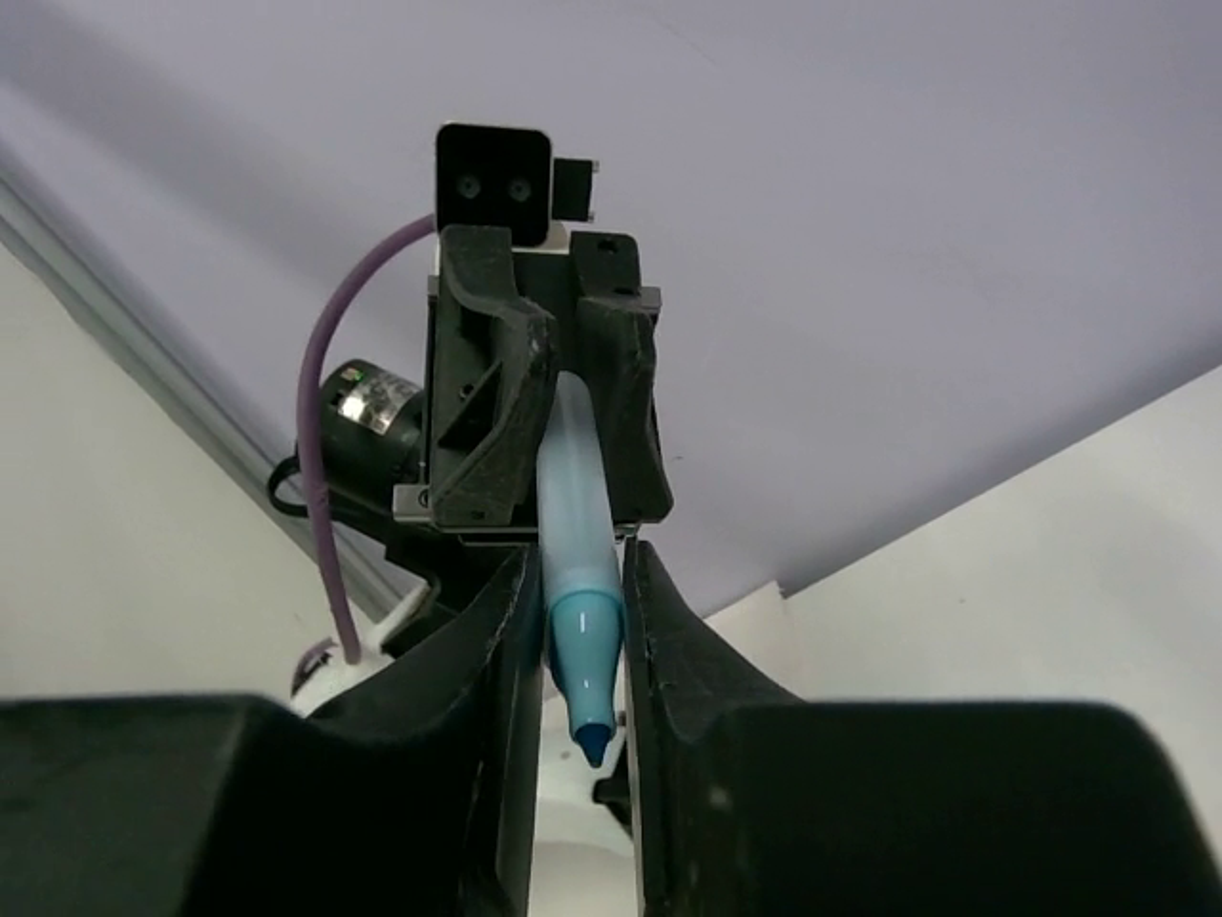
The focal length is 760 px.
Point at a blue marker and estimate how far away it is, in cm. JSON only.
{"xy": [583, 593], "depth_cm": 12.5}
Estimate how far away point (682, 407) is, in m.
0.63
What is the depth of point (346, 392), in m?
0.30
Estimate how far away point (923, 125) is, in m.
0.53
